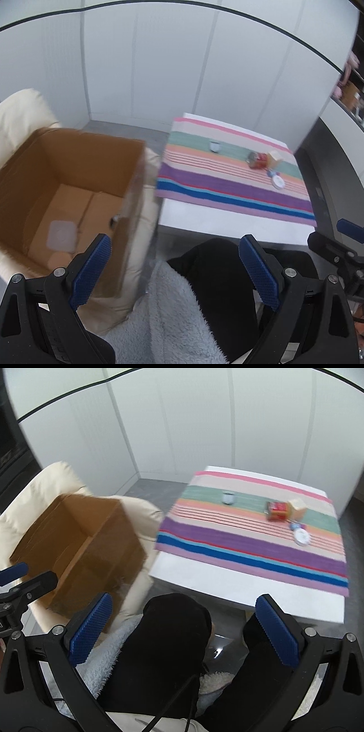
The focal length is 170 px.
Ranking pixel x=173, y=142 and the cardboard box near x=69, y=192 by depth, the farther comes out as pixel x=173, y=142.
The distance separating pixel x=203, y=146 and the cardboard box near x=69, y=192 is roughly 473 mm.
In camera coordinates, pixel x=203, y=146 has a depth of 607 mm.
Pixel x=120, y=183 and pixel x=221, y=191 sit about 285 mm from each other.
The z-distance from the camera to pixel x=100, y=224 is 402 mm.
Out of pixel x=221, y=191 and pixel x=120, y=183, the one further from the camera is pixel x=221, y=191.
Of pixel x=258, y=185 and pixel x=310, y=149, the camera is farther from pixel x=310, y=149.
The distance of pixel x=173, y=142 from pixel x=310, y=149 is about 1953 mm.
